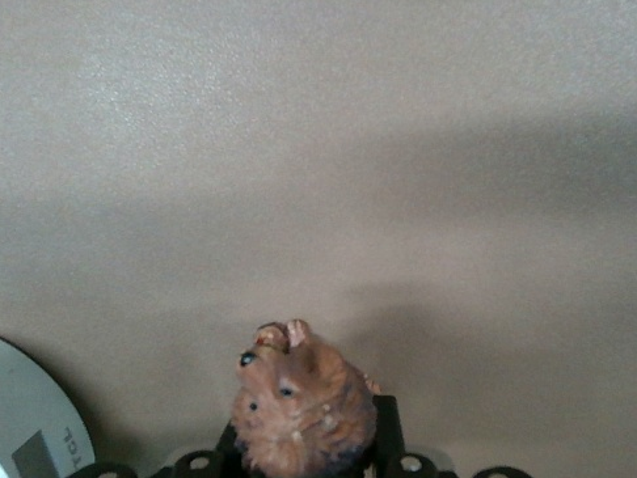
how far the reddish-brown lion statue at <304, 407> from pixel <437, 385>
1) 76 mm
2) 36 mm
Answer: 1) 76 mm
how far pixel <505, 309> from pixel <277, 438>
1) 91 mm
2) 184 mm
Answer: 1) 91 mm
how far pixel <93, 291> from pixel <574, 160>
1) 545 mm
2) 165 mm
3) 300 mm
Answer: 2) 165 mm
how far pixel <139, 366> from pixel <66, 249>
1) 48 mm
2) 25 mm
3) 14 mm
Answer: 1) 48 mm
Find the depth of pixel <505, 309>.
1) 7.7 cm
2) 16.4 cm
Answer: 2) 16.4 cm
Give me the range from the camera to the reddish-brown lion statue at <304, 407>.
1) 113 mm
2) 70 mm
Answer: 1) 113 mm
